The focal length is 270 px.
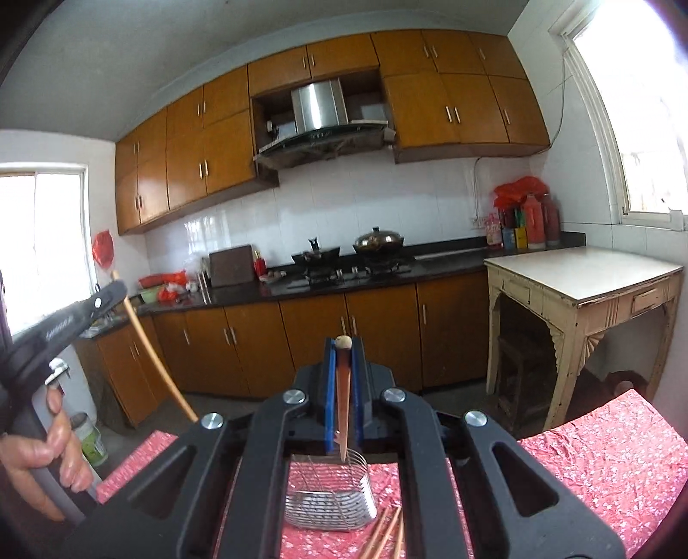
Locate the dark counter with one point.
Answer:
(429, 254)

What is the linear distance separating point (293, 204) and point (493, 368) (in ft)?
5.538

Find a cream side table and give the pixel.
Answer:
[580,271]

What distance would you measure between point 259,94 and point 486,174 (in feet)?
5.505

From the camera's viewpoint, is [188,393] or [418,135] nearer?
[418,135]

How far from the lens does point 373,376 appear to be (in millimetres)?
92

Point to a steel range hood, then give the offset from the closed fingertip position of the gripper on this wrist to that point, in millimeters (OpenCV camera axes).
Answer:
(320, 108), offset (-143, -1108, 1261)

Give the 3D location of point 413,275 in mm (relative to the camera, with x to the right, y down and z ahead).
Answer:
(351, -26, 1295)

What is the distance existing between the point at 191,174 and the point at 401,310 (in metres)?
1.645

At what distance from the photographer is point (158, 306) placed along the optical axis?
1661 millimetres

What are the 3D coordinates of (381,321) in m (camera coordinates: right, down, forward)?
(0.195, 0.211, 1.347)

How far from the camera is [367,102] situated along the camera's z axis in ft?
5.325

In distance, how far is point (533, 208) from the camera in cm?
126.5

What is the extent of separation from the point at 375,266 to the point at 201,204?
1.378 metres

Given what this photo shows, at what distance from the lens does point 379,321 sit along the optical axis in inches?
53.15

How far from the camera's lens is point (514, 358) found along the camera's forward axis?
3.019 ft

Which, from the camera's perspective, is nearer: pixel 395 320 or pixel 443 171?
pixel 395 320

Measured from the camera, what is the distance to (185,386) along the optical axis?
167.0 cm

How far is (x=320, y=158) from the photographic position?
169.3 cm

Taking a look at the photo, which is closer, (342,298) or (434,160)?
(342,298)
